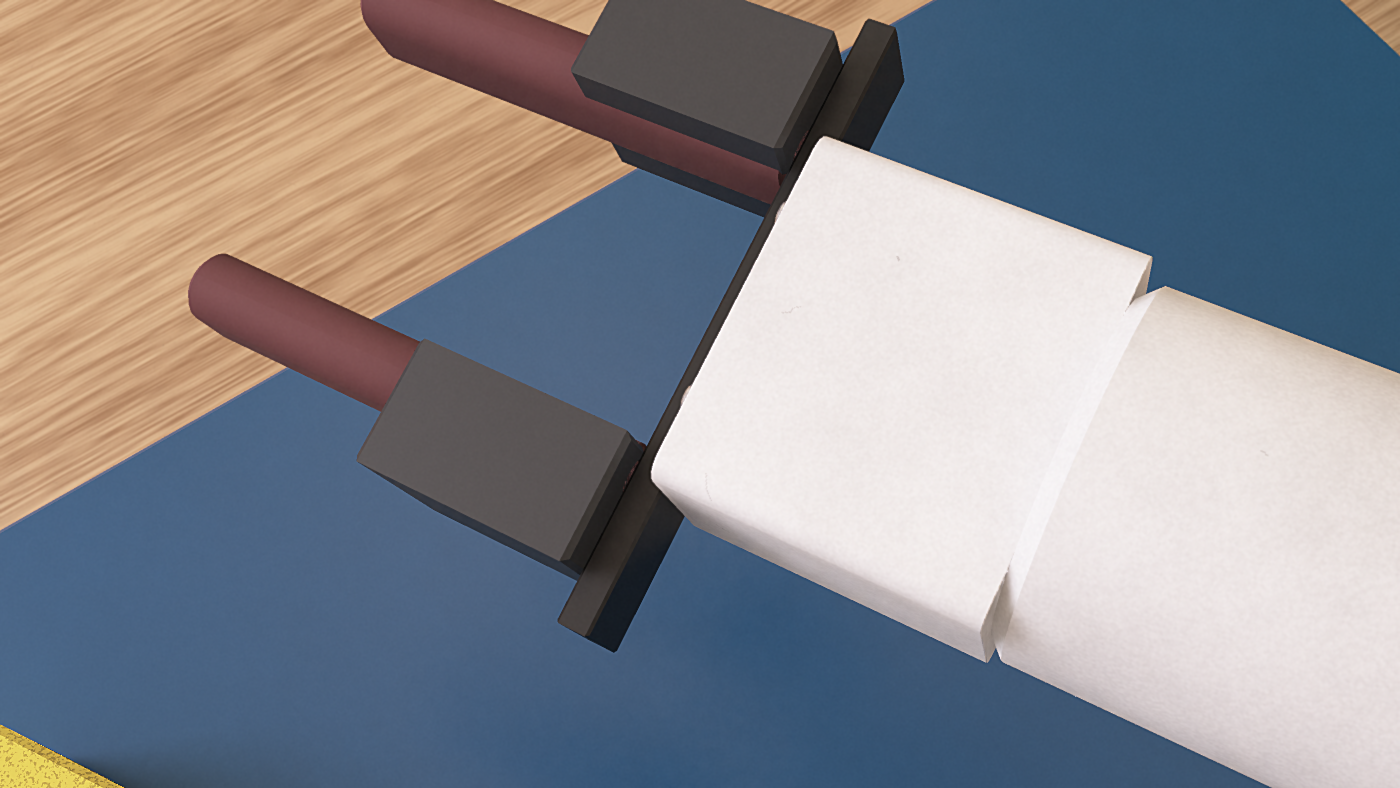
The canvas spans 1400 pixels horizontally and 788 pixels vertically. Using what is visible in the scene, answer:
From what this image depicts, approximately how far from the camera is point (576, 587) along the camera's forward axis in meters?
0.248

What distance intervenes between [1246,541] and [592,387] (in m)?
0.247

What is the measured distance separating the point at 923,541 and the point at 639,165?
104 mm

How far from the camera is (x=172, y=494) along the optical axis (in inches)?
16.65

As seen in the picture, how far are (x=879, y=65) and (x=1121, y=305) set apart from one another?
0.063 meters

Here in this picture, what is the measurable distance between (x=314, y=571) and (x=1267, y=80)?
310 mm

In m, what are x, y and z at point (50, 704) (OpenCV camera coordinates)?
(-0.167, 0.080, 0.400)

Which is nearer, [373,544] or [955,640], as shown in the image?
[955,640]

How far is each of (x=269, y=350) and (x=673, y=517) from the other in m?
0.078

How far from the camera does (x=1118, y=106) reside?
18.21 inches

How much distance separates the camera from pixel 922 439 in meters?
0.232

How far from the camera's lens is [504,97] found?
0.962 ft

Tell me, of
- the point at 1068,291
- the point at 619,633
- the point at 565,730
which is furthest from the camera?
the point at 565,730

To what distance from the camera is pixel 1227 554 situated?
0.209 metres

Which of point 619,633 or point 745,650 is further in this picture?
point 745,650

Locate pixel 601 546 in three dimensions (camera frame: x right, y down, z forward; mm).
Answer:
(-16, 24, 249)

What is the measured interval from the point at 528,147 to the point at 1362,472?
1346mm

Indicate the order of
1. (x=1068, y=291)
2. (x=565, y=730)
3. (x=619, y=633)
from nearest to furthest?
(x=1068, y=291) → (x=619, y=633) → (x=565, y=730)

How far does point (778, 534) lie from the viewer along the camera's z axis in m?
0.235

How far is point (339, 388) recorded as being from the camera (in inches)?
10.85

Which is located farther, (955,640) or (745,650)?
(745,650)

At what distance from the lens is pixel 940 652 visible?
15.59 inches

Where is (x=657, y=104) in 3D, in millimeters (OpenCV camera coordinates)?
(-7, -49, 261)
